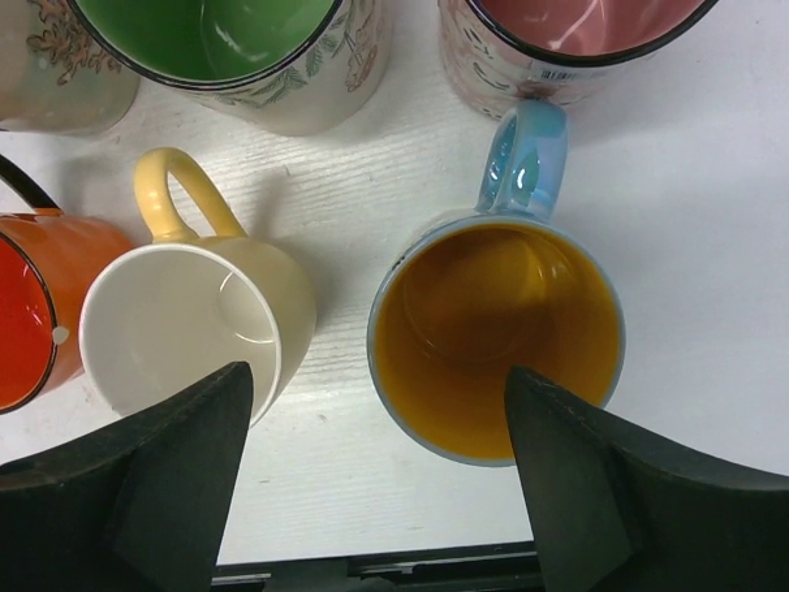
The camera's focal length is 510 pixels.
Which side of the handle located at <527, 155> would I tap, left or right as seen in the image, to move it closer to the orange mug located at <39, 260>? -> right
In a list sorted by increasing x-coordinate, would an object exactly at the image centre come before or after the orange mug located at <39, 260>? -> after
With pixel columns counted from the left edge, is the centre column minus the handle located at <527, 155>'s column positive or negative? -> negative
